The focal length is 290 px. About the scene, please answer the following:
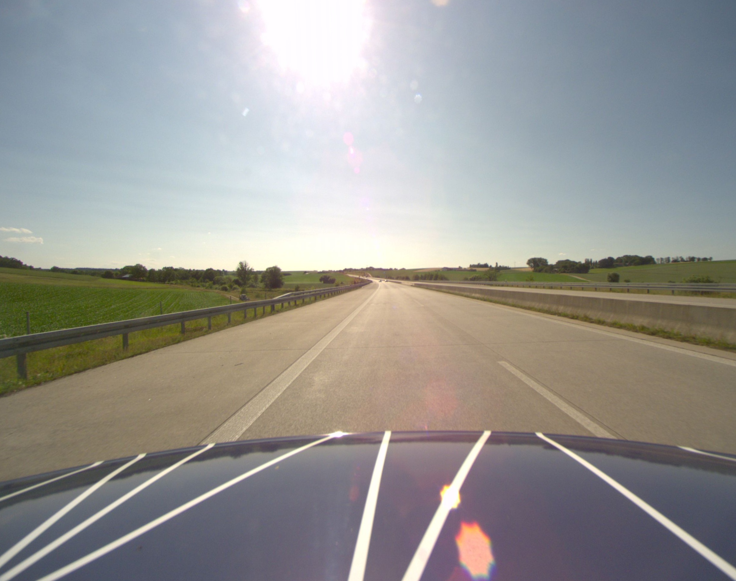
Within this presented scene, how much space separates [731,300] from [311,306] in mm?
25627

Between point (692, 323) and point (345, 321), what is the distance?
10.4 m

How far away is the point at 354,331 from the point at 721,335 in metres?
8.86

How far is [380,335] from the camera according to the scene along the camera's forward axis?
884 centimetres

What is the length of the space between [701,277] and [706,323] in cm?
7352

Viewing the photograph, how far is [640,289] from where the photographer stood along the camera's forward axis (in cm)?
2276

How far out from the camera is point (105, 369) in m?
6.52

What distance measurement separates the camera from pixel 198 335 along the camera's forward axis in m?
9.85

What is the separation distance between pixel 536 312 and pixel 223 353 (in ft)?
39.3

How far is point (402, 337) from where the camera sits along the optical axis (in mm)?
8579

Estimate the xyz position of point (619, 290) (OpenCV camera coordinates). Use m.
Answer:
(24.95, 0.02, 27.38)

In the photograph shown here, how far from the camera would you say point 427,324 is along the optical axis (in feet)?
34.9

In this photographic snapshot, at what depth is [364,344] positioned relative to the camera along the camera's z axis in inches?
308

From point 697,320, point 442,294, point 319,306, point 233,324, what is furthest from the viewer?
point 442,294

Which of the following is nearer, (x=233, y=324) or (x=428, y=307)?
(x=233, y=324)

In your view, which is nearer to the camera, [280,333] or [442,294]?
[280,333]

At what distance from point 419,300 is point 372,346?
14819 millimetres

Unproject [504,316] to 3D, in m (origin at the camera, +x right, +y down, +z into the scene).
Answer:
(5.74, 1.09, 11.89)

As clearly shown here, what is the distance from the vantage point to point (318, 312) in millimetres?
16232

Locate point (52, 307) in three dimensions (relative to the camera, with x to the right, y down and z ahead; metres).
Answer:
(-74.21, 3.95, 75.38)

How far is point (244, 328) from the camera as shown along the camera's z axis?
1177 centimetres

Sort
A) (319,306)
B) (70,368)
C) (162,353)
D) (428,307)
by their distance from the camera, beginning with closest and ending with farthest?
(70,368) → (162,353) → (428,307) → (319,306)

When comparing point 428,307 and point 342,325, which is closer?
point 342,325
